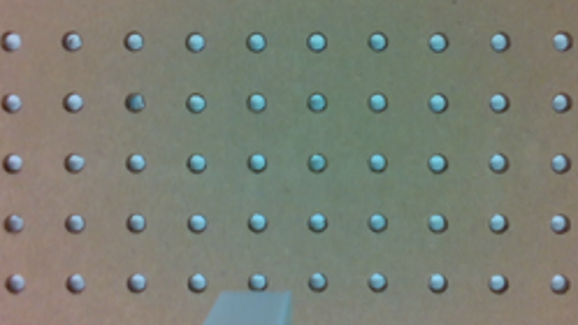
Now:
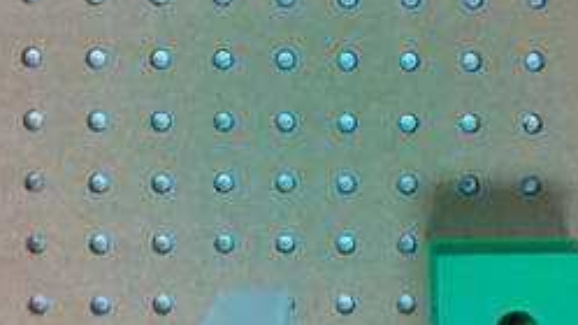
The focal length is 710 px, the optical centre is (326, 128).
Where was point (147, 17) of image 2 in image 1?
[246, 184]
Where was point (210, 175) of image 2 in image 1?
out of view
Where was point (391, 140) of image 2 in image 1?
[481, 301]
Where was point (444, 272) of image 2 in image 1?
out of view
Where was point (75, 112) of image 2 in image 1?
[177, 276]
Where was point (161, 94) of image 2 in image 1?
[259, 257]
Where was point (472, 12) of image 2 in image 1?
[559, 177]
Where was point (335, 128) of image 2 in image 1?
[427, 289]
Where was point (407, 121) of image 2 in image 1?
[497, 282]
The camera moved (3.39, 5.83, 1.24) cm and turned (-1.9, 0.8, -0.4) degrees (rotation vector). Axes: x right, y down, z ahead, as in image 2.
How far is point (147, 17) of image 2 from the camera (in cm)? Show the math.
In image 1: (246, 184)
Lens distortion: small
Corrected for the turn = (246, 184) rotated by (1.9, -0.8, 0.4) degrees = (236, 160)
Parallax in y = 160 − 17 = 143 px
Pixels from centre = 160 − 128 = 32 px
Depth = (focal length × move down − pixels from centre × move ahead) ÷ parallax = (710 × 5.83 − 32 × 1.24) ÷ 143 = (4139.3 − 39.68) ÷ 143 = 4099.62 ÷ 143 = 28.7 cm
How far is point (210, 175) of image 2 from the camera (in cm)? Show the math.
In image 1: out of view, so can't triangulate
Depth ≈ 29.2 cm
